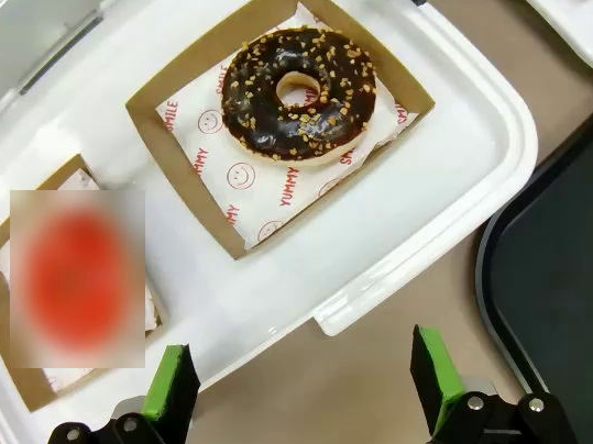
Width across the donut at (314, 133), please. Measure in cm. A rough figure will do. Leave out the unit. 9
Which is at a greater distance from the camera, the black tray at (548, 259) or the cardboard box at (276, 3)? cardboard box
Tell me the distance from the viewpoint to the white tray at (452, 169). Measure in cm. A rough figure will do. Leave out the unit. 22
